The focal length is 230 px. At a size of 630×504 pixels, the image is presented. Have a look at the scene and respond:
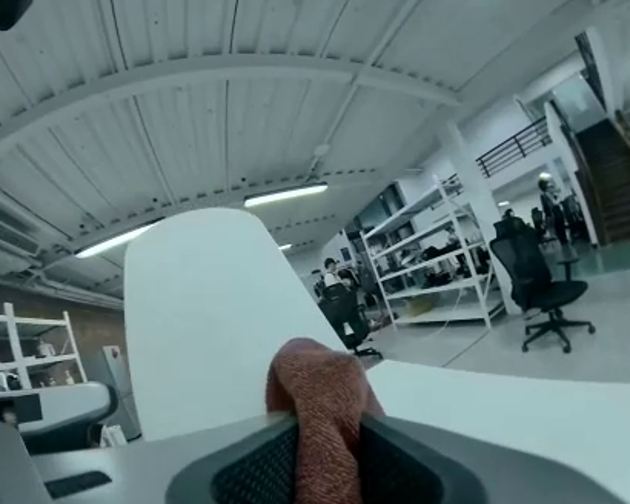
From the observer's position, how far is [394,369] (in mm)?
613

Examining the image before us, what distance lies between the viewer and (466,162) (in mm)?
2748

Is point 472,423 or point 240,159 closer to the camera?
point 472,423

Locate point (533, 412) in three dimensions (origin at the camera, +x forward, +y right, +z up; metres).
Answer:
(0.219, 0.348, -0.235)

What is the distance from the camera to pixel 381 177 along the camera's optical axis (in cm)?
425.3

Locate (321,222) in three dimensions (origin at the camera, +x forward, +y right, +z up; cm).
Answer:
(534.7, 15.4, 68.4)

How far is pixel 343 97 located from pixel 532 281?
2576 mm

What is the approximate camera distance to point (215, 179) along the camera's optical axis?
9.868 ft

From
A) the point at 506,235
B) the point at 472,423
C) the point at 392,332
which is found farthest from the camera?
the point at 392,332

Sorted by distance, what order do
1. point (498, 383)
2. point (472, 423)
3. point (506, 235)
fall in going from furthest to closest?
1. point (506, 235)
2. point (498, 383)
3. point (472, 423)

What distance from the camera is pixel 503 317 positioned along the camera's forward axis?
2.375 metres

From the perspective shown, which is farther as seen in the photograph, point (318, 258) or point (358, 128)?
point (318, 258)

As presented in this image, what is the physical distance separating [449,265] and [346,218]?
2449 mm

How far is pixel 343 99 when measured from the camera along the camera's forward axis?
2.433m

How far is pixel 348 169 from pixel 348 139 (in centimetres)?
89.2

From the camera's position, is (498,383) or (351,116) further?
(351,116)

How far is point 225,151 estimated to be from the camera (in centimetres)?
260.6

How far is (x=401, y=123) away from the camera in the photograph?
311.4 centimetres

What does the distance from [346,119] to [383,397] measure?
3050 millimetres

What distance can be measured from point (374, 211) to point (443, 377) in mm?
5685

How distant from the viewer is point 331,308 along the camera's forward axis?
2.824 meters

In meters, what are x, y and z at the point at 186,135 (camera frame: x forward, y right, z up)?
(2.155, -1.271, 1.197)

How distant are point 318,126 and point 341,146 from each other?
2.141 feet
